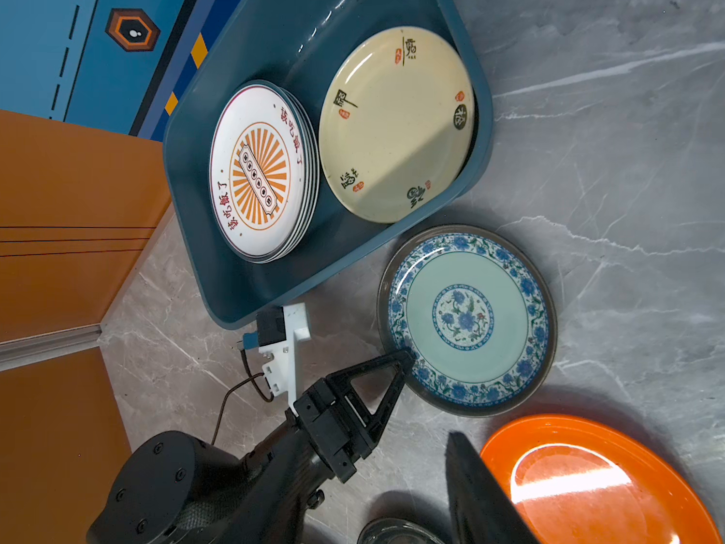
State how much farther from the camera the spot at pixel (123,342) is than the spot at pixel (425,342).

41.4 centimetres.

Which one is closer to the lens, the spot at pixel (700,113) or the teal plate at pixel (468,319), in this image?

The spot at pixel (700,113).

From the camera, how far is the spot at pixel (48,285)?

63.1 centimetres.

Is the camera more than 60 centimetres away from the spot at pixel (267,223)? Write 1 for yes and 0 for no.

0

